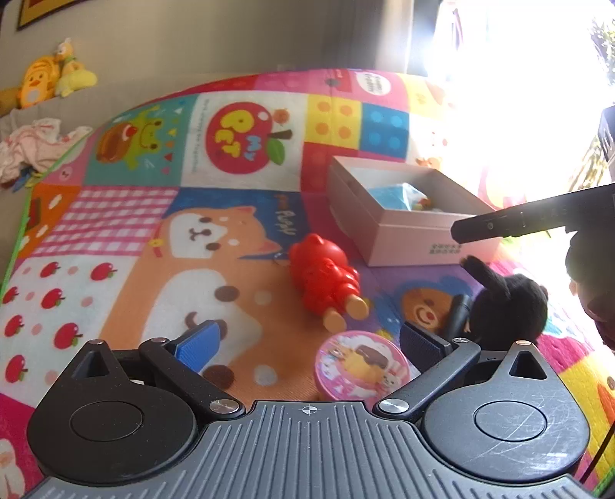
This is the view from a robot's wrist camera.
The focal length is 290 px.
[request] Which way should I push the plush cat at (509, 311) to get it farther from the red bear toy: left or right, from the camera's view? Return JSON.
[reply] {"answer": "right"}
[request] After mirroring the image left-to-right, would the plush cat sit to the right or left of the red bear toy? Return JSON.
[reply] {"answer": "left"}
